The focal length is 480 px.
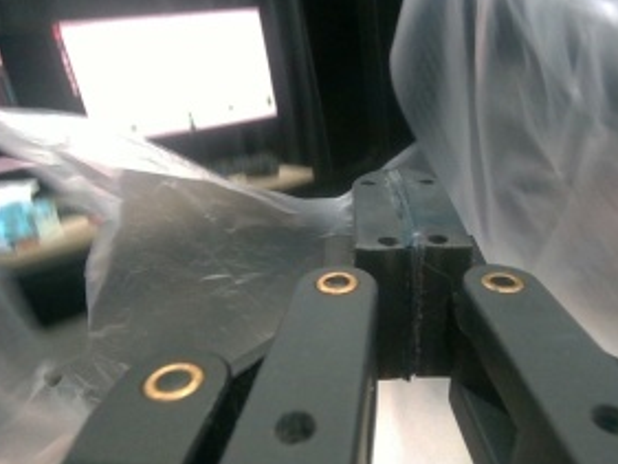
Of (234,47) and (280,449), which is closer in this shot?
(280,449)

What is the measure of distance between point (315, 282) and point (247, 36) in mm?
1741

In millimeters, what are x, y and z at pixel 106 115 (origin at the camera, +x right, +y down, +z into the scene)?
(-591, -344, 1501)

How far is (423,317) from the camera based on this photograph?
0.091m

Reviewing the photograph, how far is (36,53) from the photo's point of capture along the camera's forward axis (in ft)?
4.599

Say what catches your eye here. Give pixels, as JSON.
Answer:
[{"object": "bag", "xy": [614, 144]}]

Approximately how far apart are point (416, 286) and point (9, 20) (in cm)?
196.0

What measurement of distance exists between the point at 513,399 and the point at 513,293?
0.020 metres

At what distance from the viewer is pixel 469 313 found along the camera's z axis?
7.5 cm

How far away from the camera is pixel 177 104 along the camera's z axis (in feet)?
5.226

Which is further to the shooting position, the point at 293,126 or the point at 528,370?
the point at 293,126

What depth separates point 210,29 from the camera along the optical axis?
5.289ft

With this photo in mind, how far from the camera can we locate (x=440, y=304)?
90 millimetres

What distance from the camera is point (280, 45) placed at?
67.86 inches

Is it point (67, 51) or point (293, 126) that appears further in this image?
point (293, 126)

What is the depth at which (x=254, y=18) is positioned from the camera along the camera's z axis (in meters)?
1.675

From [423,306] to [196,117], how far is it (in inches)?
64.24

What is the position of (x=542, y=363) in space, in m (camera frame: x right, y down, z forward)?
(0.030, 0.017, 0.058)
